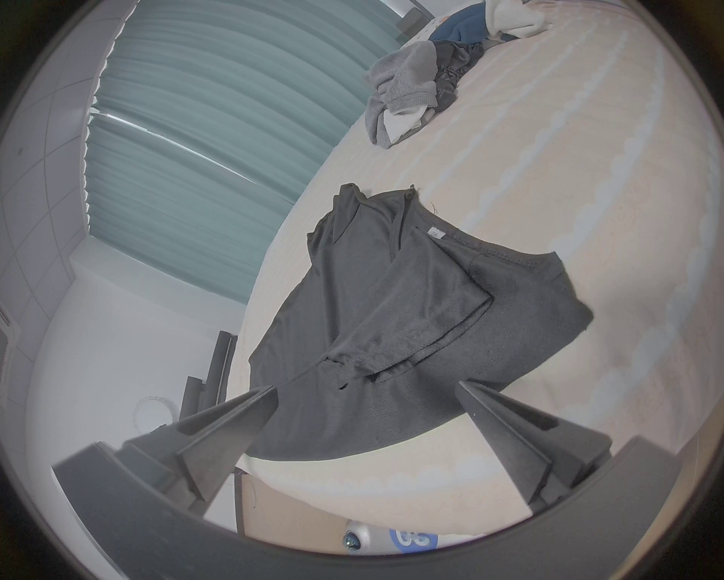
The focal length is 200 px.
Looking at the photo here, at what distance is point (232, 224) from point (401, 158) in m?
1.890

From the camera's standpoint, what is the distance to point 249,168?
1.269 metres

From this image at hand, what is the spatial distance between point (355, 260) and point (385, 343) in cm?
14.6

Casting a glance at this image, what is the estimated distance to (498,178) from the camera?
13.5 centimetres

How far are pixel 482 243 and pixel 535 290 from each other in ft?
0.195

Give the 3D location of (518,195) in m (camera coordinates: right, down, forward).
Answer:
(0.121, -0.073, 0.117)

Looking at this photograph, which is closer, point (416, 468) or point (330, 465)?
point (416, 468)

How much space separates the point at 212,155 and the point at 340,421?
189.4 centimetres

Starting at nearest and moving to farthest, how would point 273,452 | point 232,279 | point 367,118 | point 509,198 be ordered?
point 509,198 < point 273,452 < point 367,118 < point 232,279

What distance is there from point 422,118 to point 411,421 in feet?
1.352

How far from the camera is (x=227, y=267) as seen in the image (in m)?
1.985

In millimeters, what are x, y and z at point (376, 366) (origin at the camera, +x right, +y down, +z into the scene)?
(11, 58, 142)

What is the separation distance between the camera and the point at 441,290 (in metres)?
0.130

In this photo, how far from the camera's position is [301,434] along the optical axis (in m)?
0.194

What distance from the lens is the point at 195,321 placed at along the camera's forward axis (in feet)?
6.327

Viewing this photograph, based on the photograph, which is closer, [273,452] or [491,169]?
[491,169]

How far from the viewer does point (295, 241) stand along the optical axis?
0.660 meters

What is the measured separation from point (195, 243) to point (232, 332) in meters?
1.181

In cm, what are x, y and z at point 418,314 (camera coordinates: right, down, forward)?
(4.1, 1.8, 13.8)

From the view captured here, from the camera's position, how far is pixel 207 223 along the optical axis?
153.2 centimetres

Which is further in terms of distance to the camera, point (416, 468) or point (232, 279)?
point (232, 279)

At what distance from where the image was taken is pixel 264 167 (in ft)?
4.222

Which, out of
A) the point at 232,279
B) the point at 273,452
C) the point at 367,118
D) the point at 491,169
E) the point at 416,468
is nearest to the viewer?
the point at 416,468
